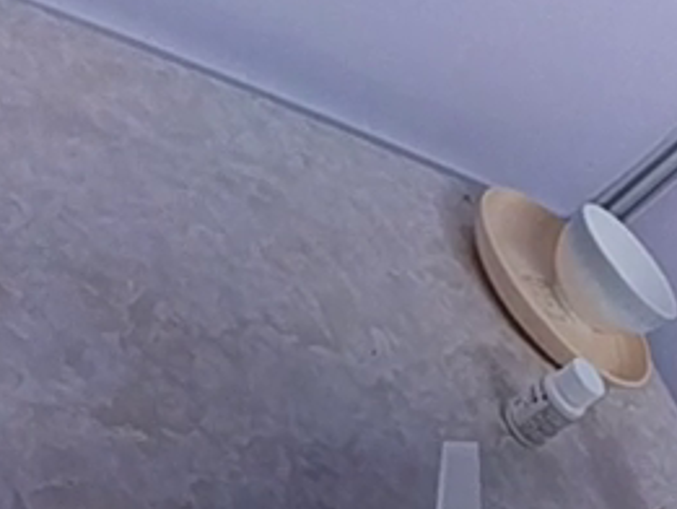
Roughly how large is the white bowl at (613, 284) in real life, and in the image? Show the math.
Physical size ≈ 11.1 cm
Edges: (568, 218), (645, 333)
Size in pixels = √((645 − 568)² + (333 − 218)²) = 138 px
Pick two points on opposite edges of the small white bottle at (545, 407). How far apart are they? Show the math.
Physical size ≈ 6.4 cm
Edges: (513, 430), (597, 373)
Size in pixels = √((597 − 513)² + (430 − 373)²) = 102 px
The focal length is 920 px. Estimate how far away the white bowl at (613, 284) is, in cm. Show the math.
Depth = focal length × physical size ÷ size in pixels = 920 × 11.1 ÷ 138 = 74.0 cm
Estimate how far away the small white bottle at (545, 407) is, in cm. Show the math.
Depth = focal length × physical size ÷ size in pixels = 920 × 6.4 ÷ 102 = 57.7 cm
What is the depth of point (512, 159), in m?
0.860
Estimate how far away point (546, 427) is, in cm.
56.9
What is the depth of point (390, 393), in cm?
50.4
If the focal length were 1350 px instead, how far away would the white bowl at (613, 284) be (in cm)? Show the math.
Depth = focal length × physical size ÷ size in pixels = 1350 × 11.1 ÷ 138 = 108.6 cm
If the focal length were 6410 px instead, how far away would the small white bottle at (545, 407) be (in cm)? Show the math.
Depth = focal length × physical size ÷ size in pixels = 6410 × 6.4 ÷ 102 = 402.2 cm
